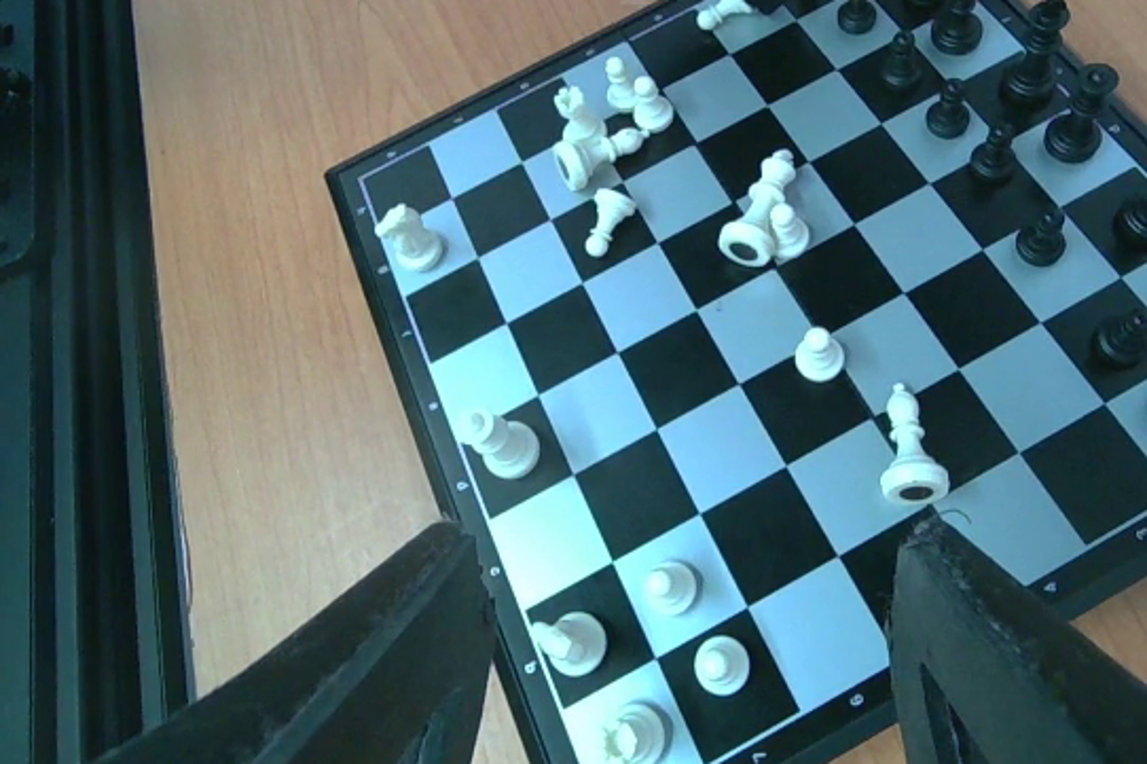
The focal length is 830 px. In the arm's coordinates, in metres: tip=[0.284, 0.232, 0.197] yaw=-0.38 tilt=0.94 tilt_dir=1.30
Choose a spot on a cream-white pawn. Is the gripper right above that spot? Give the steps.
Cream-white pawn: pixel (420, 244)
Going straight down, the gripper lands at: (771, 651)
Gap right in the picture: about -0.128 m
Gap up in the picture: about 0.139 m
Picture right, in the arm's axes = (cos(yaw), sin(yaw)) = (cos(-0.38), sin(-0.38)) = (0.929, -0.371)
Picture up, in the arm's axes = (-sin(yaw), cos(yaw)) = (0.371, 0.929)
Move = gap right * picture right + gap up * picture up = -0.128 * (0.929, -0.371) + 0.139 * (0.371, 0.929) = (-0.067, 0.177) m
Goal = tip + move = (0.284, 0.232) + (-0.067, 0.177) = (0.217, 0.409) m
Length of the move = sqrt((-0.067)^2 + 0.177^2) = 0.189 m
Lined up (within 0.02 m)? 0.189 >= 0.02, so no
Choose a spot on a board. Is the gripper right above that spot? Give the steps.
Board: pixel (642, 358)
Going straight down, the gripper lands at: (771, 651)
Gap right in the picture: about -0.042 m
Gap up in the picture: about 0.093 m
Picture right, in the arm's axes = (cos(yaw), sin(yaw)) = (cos(-0.38), sin(-0.38)) = (0.929, -0.371)
Picture up, in the arm's axes = (-sin(yaw), cos(yaw)) = (0.371, 0.929)
Move = gap right * picture right + gap up * picture up = -0.042 * (0.929, -0.371) + 0.093 * (0.371, 0.929) = (-0.005, 0.102) m
Goal = tip + move = (0.284, 0.232) + (-0.005, 0.102) = (0.279, 0.334) m
Length of the move = sqrt((-0.005)^2 + 0.102^2) = 0.102 m
Lined up (within 0.02 m)? 0.102 >= 0.02, so no
